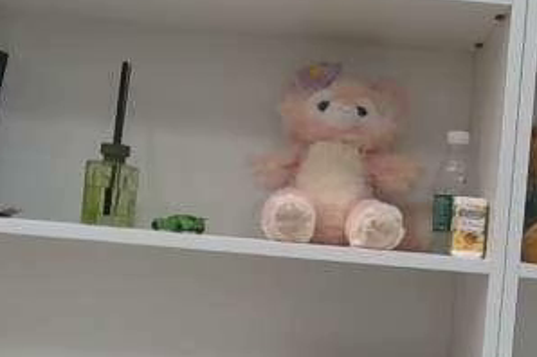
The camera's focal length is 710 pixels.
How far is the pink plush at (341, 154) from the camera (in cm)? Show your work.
True size: about 18.6 cm
Opposite edges: (285, 150), (414, 161)
Size in pixels = sqrt((414 - 285)^2 + (161 - 150)^2) = 129 px
Distance from the camera = focal length * true size / size in pixels = 710 * 18.6 / 129 = 102.4 cm
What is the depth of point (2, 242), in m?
1.105
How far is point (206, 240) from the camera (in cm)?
89.6
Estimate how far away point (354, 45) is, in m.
1.119
